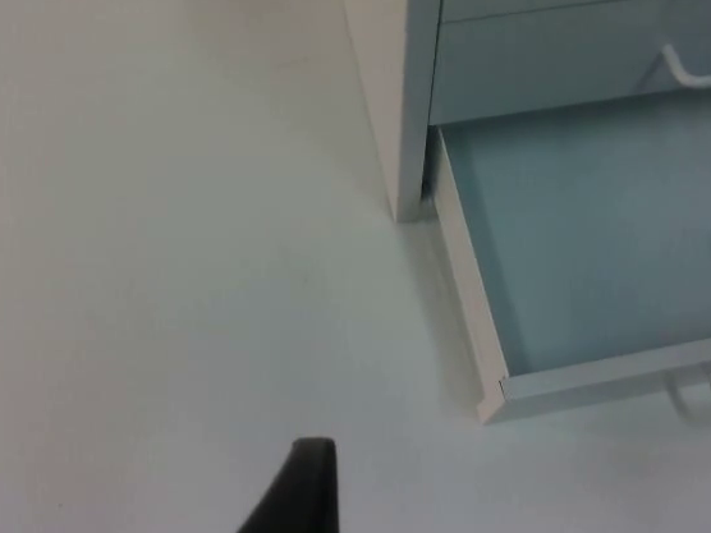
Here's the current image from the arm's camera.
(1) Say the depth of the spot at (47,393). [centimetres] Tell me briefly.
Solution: Around 46.7 centimetres.
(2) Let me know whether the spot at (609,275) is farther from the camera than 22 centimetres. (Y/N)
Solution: Y
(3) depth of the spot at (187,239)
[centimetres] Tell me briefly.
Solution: Looks like 51.7 centimetres.
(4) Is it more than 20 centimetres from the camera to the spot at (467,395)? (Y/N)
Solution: Y
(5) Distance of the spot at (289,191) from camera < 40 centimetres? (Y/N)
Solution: N
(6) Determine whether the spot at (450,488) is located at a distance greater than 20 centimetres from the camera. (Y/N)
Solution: Y
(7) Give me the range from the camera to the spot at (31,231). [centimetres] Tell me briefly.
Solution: Close to 52.1 centimetres.
